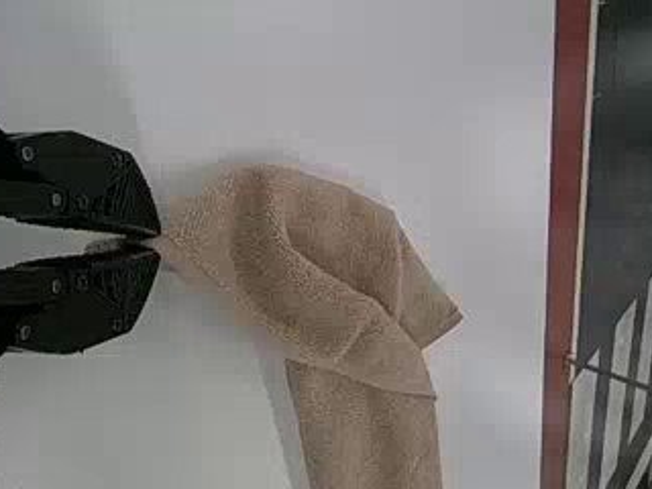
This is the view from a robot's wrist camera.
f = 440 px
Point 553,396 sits 3.237 m from the camera.
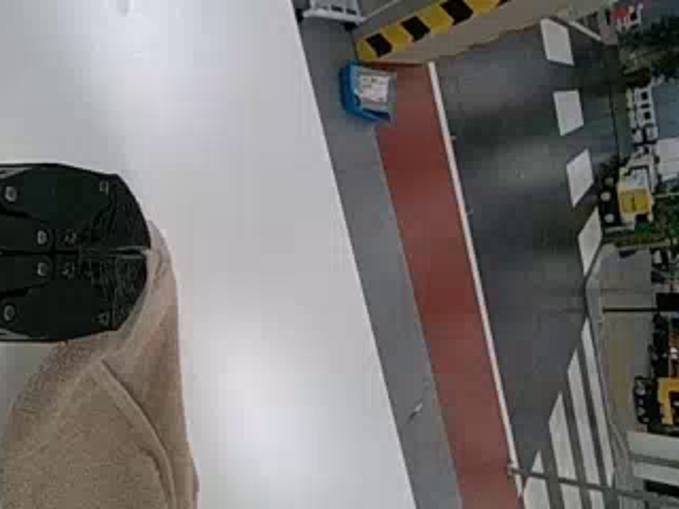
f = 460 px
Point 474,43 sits 2.556 m from the camera.
